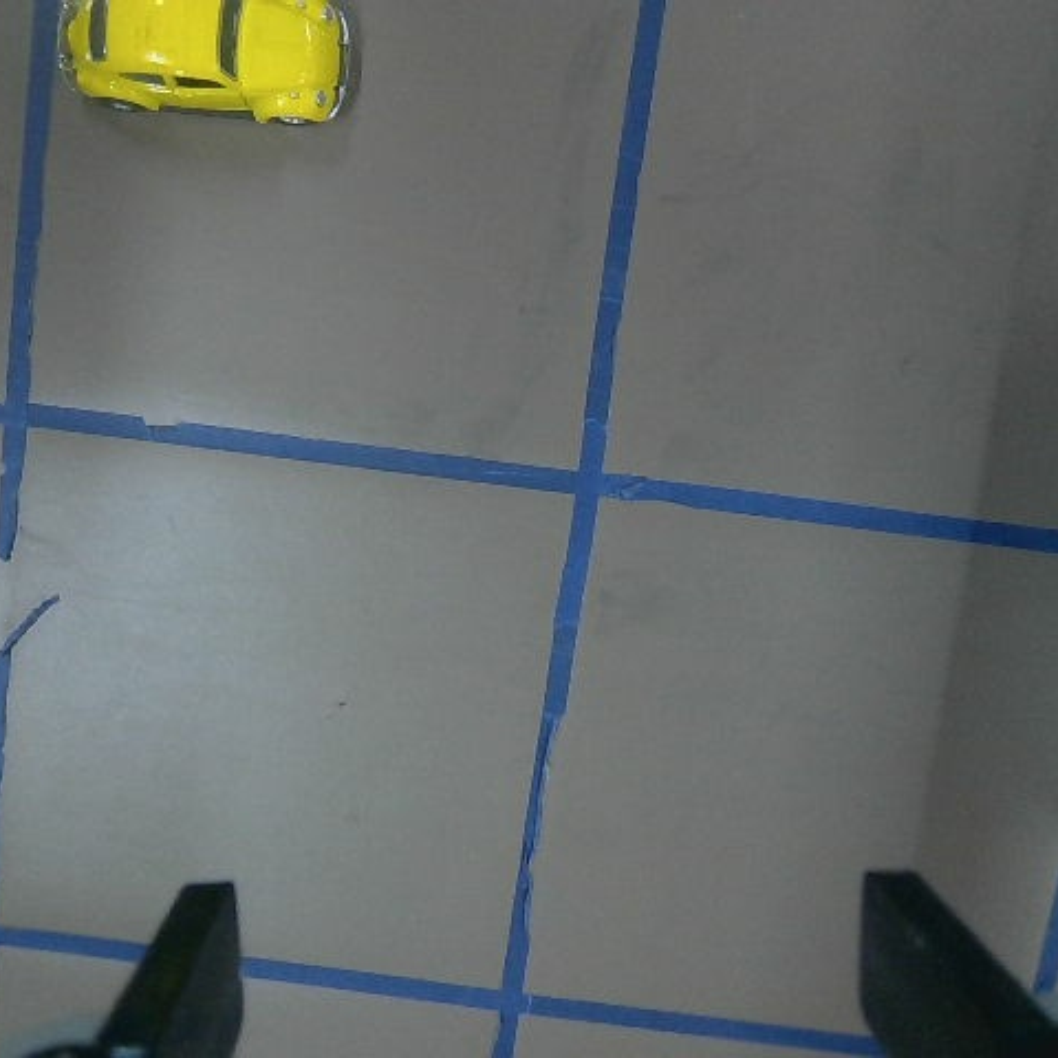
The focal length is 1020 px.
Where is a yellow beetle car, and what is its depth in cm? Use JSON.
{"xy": [210, 56], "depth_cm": 38.6}
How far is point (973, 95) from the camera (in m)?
0.41
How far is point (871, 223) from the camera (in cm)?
41.5
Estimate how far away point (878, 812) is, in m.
0.45
